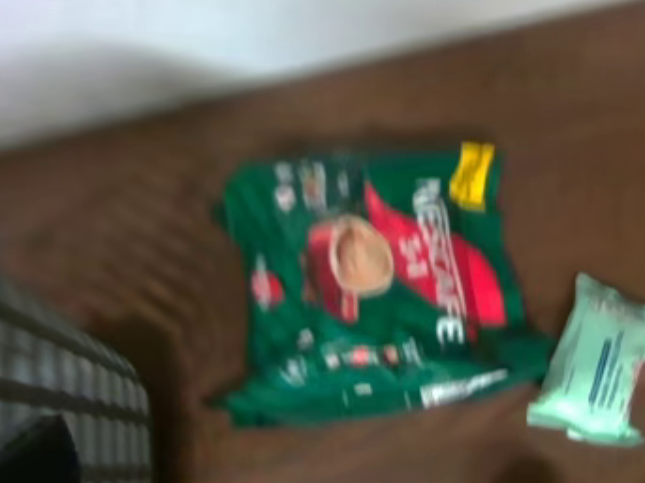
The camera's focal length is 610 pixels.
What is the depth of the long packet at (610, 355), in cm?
47.3
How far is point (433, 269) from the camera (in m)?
0.445
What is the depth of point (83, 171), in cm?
55.4
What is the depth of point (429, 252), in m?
0.450
